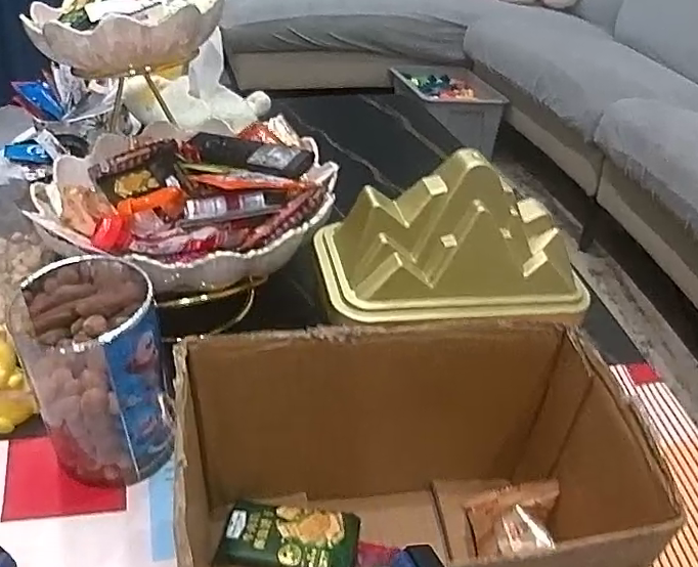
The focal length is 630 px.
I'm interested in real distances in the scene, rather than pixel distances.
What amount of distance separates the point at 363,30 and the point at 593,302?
140.9 centimetres

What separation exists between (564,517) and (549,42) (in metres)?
1.517

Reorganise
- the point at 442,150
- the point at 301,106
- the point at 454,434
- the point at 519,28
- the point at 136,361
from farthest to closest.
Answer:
the point at 519,28
the point at 301,106
the point at 442,150
the point at 454,434
the point at 136,361

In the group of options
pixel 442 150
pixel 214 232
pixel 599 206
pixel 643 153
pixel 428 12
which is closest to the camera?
pixel 214 232

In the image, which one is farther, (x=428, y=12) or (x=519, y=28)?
(x=428, y=12)

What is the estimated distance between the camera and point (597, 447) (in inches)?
13.12

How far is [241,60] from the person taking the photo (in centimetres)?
181.1

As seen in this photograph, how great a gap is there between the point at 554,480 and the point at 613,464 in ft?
0.223

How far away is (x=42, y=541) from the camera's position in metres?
0.363

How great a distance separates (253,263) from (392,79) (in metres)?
1.556

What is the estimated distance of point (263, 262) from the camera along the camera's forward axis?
1.608ft

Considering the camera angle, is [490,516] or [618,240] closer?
[490,516]

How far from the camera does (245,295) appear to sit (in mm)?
599

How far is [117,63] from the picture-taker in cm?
50.4

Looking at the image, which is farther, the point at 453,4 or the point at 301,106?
the point at 453,4

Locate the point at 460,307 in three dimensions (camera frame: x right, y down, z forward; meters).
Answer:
(0.078, 0.015, 0.439)

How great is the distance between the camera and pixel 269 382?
341mm

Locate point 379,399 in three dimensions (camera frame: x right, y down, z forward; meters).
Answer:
(0.018, 0.067, 0.364)

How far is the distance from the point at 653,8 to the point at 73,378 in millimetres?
2067

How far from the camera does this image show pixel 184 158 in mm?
593

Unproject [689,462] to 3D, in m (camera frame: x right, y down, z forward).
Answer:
(0.301, 0.134, 0.471)

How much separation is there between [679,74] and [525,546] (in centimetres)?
177.0

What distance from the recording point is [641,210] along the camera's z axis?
4.072ft
